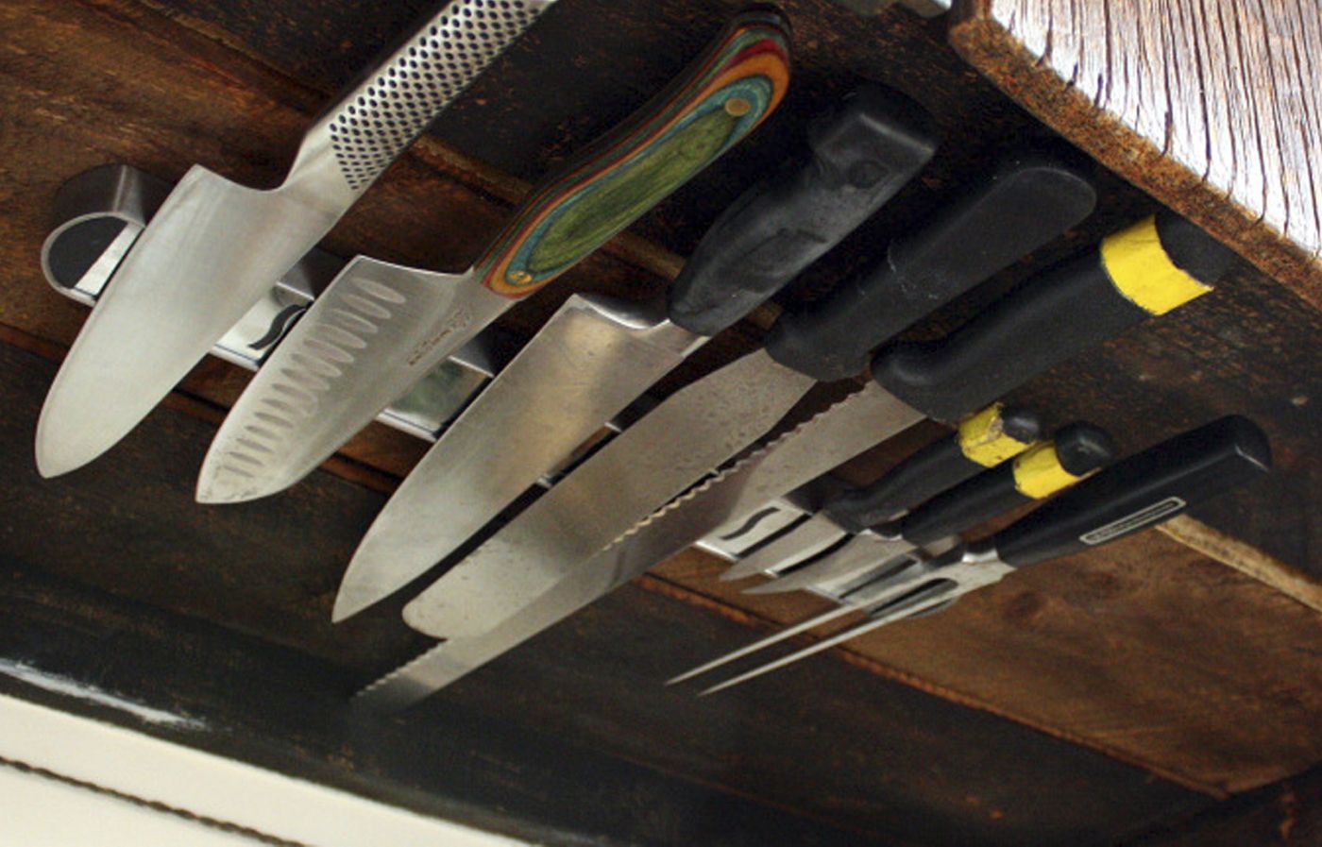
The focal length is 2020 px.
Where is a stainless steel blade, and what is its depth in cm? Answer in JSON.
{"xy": [660, 535], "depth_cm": 78.7}
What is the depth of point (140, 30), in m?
0.62
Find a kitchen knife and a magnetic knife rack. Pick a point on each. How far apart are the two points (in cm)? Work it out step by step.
Kitchen knife: at (743, 402), depth ≈ 70.4 cm
Magnetic knife rack: at (418, 415), depth ≈ 73.5 cm
Difference across the image ≈ 11.7 cm
Depth difference = 73.5 − 70.4 = 3.1 cm
Distance = √(difference across the image² + depth difference²) = √(11.7² + 3.1²) = 12.1 cm
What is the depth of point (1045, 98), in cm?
56.3
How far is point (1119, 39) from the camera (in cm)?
58.3
